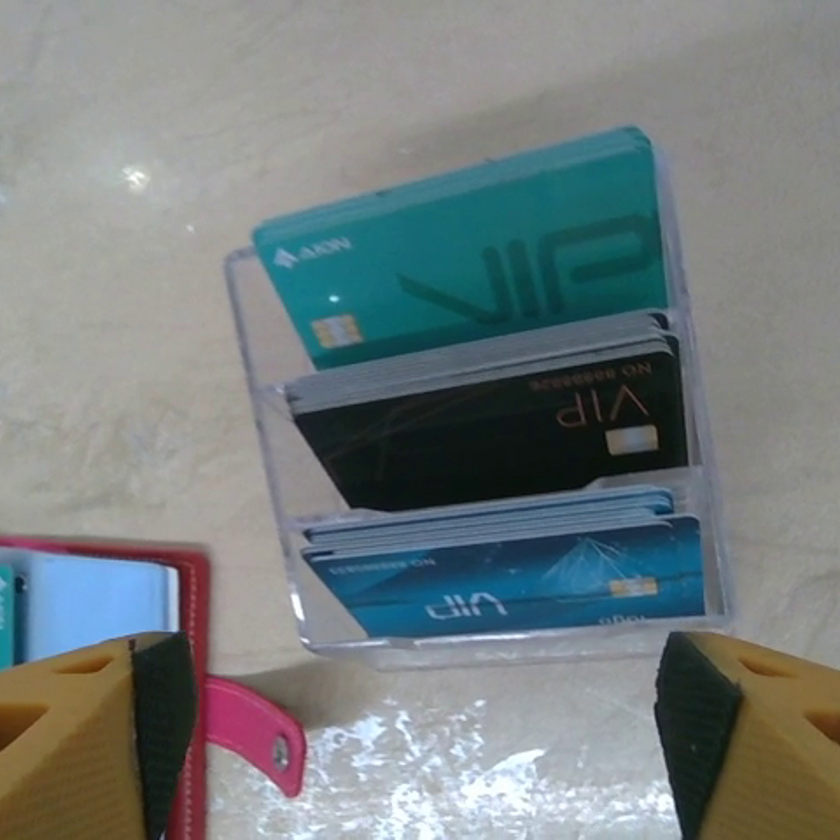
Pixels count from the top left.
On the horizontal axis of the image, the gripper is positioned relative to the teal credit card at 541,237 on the left.
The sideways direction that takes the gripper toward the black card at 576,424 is right.
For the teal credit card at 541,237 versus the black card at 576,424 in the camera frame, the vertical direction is up.
